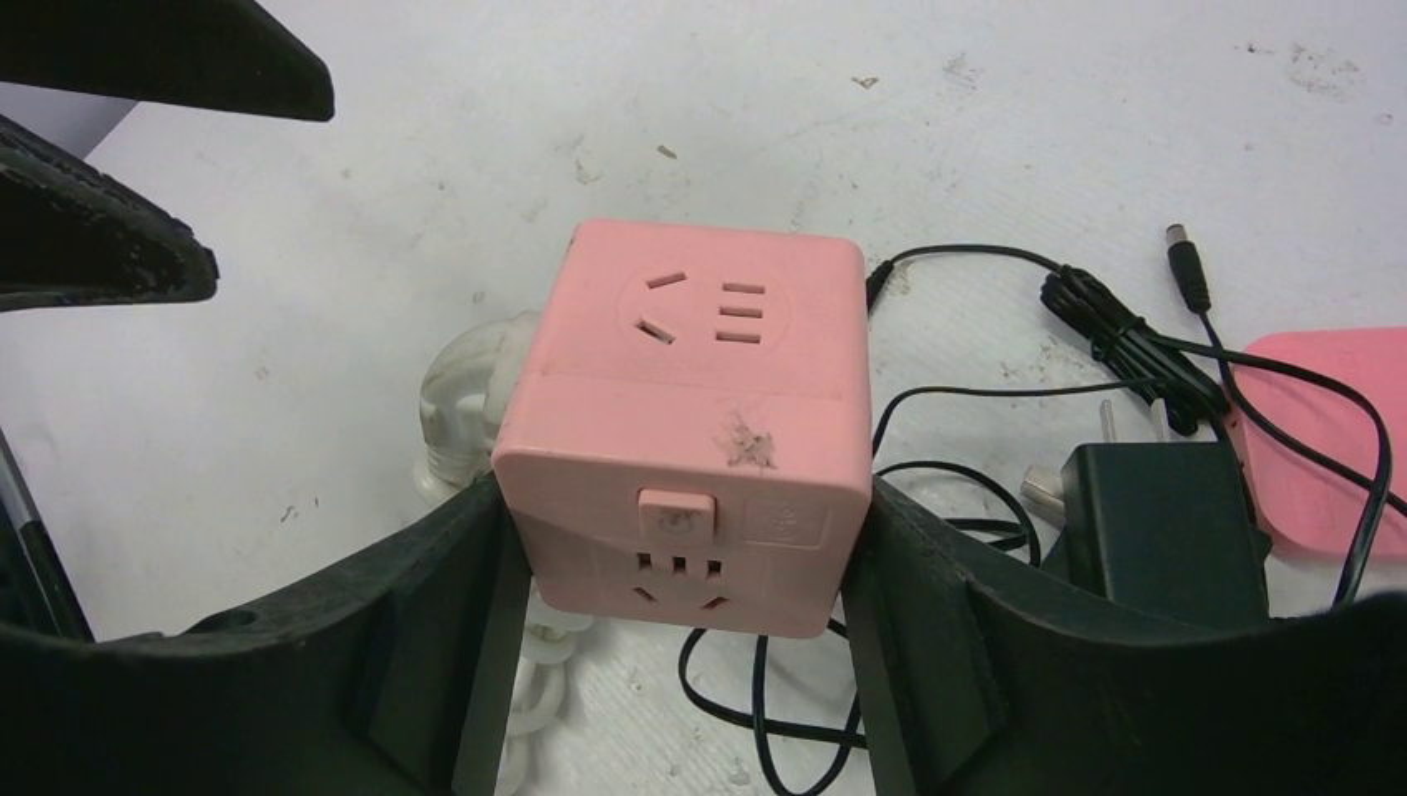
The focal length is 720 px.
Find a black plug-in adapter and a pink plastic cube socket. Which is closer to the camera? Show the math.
Black plug-in adapter: at (1152, 514), depth ≈ 16.7 cm
Pink plastic cube socket: at (689, 431), depth ≈ 11.0 cm
Depths: 11.0 < 16.7
Closer: pink plastic cube socket
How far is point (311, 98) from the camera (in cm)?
17.9
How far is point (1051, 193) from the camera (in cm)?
26.6
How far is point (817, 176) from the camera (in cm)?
30.0
